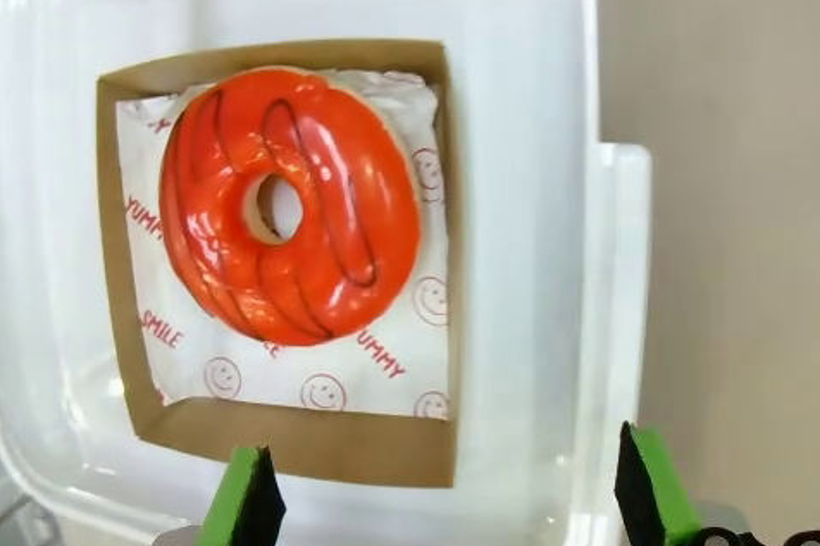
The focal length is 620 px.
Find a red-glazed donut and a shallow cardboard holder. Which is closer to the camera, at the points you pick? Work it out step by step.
Red-glazed donut: at (304, 290), depth ≈ 19.2 cm
Shallow cardboard holder: at (357, 448), depth ≈ 22.4 cm
Compare the depths: 19.2 < 22.4
Answer: red-glazed donut
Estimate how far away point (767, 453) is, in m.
0.206
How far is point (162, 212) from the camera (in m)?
0.200
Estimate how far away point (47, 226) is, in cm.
26.1
